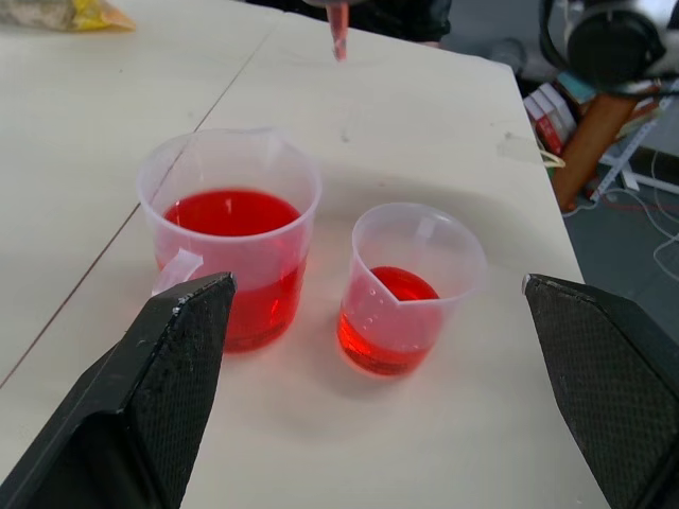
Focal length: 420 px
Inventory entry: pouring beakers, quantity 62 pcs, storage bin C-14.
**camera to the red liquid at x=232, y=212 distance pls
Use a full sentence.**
Relative to the camera, the red liquid at x=232, y=212 sits at a depth of 25.5 cm.

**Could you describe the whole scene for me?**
Two translucent beakers holding red liquid stand on a pale tabletop between a pair of black gripper fingers. A plastic bag lies at the far edge of the table, and a cluttered area with books and white cables is visible beyond it on the right.

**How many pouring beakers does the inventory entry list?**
The entry lists 62 pcs of pouring beakers.

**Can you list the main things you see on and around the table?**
I see a large beaker with a handle, a smaller beaker, a yellowish plastic bag, two black gripper fingers and some books and cables off to the side.

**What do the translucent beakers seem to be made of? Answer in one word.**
Plastic

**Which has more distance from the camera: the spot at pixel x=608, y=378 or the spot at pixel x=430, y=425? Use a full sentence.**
Of the spot at pixel x=430, y=425 and the spot at pixel x=608, y=378, the one farther from the camera is the spot at pixel x=430, y=425.

